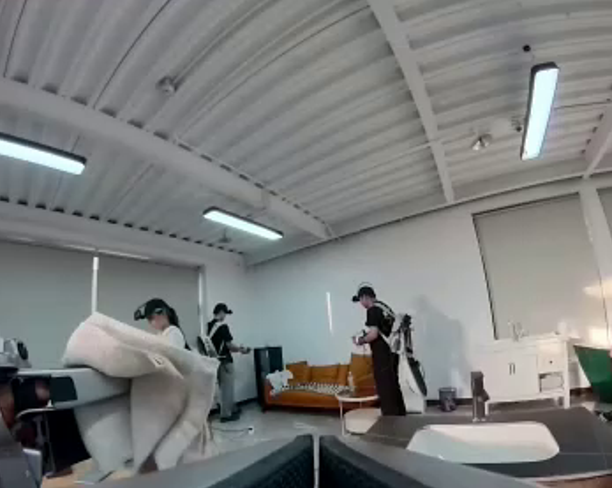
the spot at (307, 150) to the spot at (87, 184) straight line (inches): 95.4
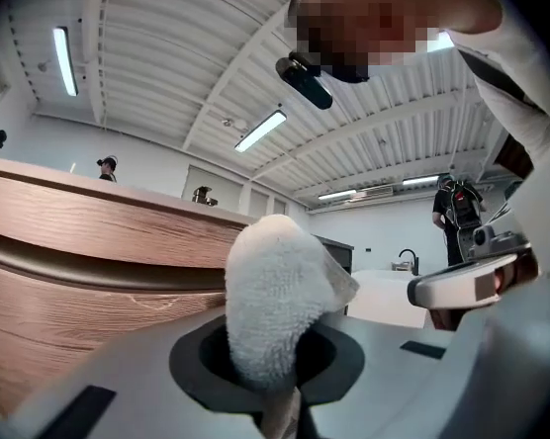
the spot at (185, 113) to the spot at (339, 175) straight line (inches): 156.1
